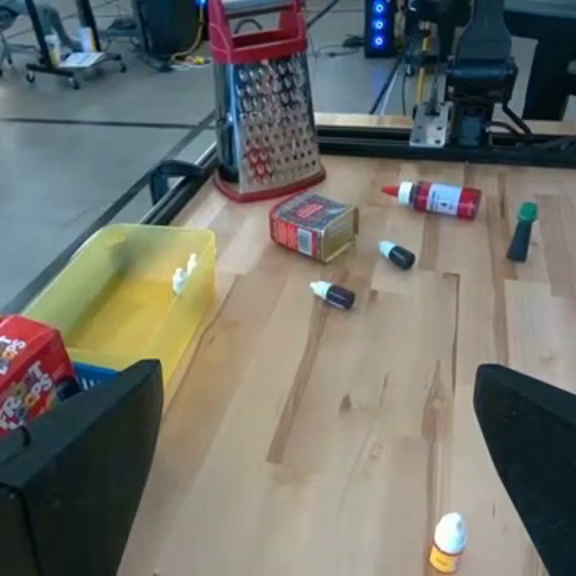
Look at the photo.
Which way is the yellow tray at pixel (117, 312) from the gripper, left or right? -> Left for the yellow tray at pixel (117, 312).
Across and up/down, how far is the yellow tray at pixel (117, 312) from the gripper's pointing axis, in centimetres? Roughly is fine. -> The gripper should go 15 cm left and 12 cm down.
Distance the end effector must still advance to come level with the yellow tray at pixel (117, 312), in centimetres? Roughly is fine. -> 34 cm more.
